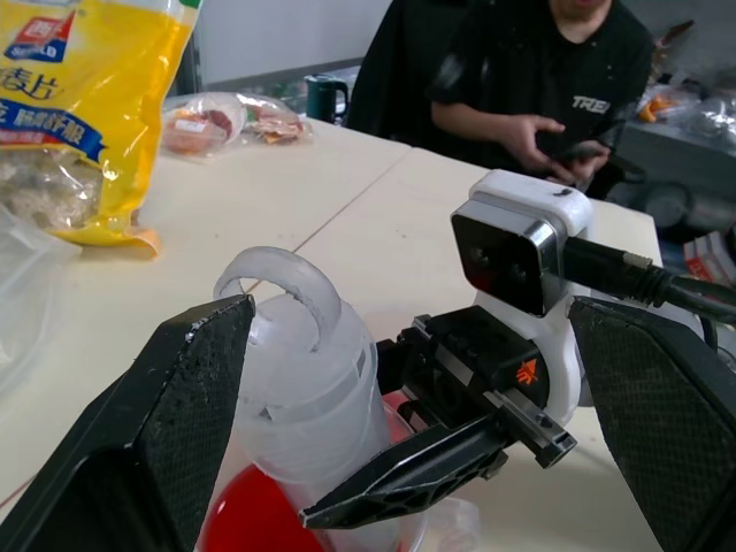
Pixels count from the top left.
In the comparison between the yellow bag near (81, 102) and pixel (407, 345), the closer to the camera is pixel (407, 345).
